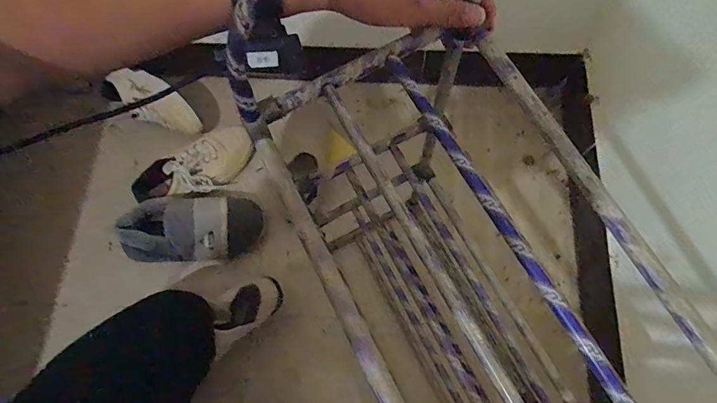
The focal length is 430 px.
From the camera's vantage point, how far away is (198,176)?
31.93 inches

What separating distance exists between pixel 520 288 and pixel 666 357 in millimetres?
269

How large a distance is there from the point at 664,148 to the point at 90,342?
87.3 centimetres

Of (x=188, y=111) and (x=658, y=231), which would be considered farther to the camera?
(x=188, y=111)

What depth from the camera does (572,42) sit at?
30.86 inches

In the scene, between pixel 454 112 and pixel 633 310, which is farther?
pixel 454 112

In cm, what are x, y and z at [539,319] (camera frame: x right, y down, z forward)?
(34.2, 22.3, 80.5)

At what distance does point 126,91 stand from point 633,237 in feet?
2.64

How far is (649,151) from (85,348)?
878 millimetres

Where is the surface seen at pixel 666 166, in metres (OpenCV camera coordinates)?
(0.439, -0.049, 0.609)

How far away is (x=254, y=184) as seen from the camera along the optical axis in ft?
2.87

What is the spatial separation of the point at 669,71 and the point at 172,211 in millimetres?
818

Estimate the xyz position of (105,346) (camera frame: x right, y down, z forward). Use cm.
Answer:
(-37.1, 21.3, 62.7)

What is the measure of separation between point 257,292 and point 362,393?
262mm

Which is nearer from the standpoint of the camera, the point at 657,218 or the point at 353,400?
the point at 657,218

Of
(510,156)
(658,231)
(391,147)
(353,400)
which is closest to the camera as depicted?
(391,147)

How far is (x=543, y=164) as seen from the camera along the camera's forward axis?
0.87 metres

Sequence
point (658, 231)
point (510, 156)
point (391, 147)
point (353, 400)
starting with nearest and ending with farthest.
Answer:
point (391, 147) → point (658, 231) → point (353, 400) → point (510, 156)

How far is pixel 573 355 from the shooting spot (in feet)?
2.51

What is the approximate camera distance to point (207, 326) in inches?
27.63

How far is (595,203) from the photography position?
0.32 meters

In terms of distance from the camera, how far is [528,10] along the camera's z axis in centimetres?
69.4

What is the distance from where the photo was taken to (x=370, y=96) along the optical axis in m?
0.90
